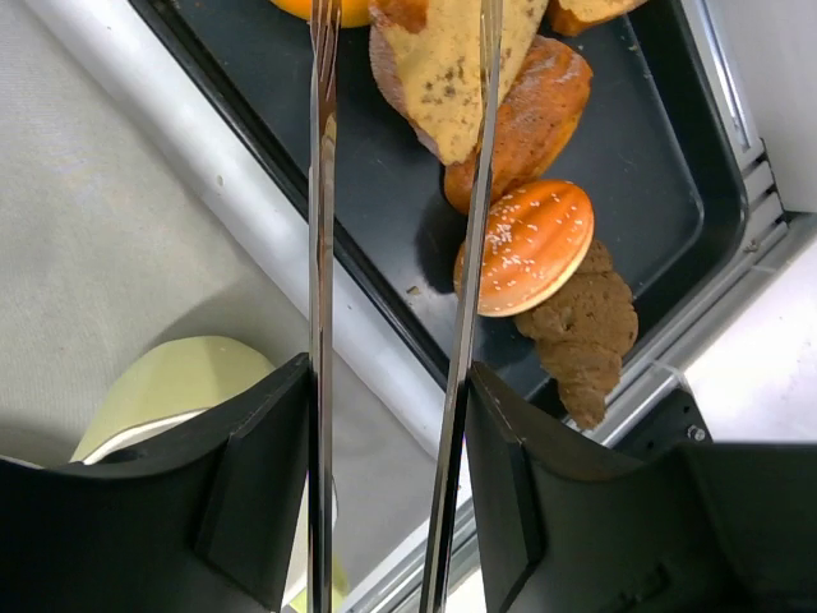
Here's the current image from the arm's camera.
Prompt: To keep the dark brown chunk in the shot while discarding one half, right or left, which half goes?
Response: left

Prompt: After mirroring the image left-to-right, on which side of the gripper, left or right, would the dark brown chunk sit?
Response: left

